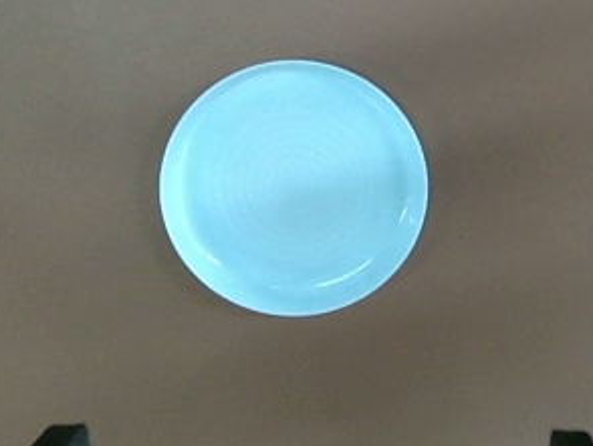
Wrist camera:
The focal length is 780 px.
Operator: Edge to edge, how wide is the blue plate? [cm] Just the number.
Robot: 18.4
